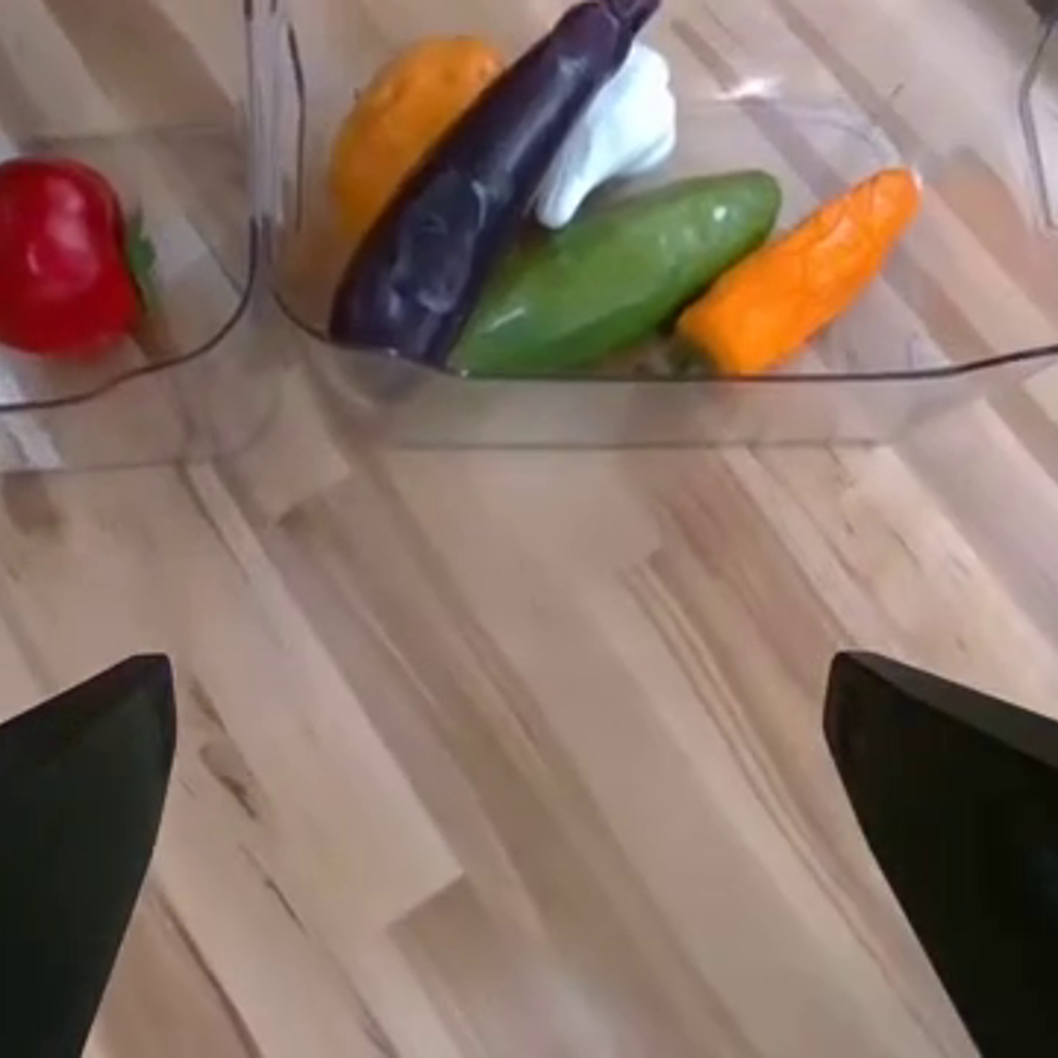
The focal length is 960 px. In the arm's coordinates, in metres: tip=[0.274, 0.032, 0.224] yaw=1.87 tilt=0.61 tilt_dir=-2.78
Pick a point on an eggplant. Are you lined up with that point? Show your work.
Eggplant: pixel (483, 177)
Spot straight below the gripper: (485, 752)
Error right in the picture: about 0.000 m
Error up in the picture: about 0.176 m
Picture right, in the arm's axes = (cos(yaw), sin(yaw)) = (cos(1.87), sin(1.87)) = (-0.295, 0.956)
Picture up, in the arm's axes = (-sin(yaw), cos(yaw)) = (-0.956, -0.295)
Move = error right * picture right + error up * picture up = 0.000 * (-0.295, 0.956) + 0.176 * (-0.956, -0.295) = (-0.168, -0.052) m
New position = tip + move = (0.274, 0.032) + (-0.168, -0.052) = (0.106, -0.020) m
Distance to move = sqrt((-0.168)^2 + (-0.052)^2) = 0.176 m
Lined up (within 0.02 m)? 0.176 >= 0.02, so no
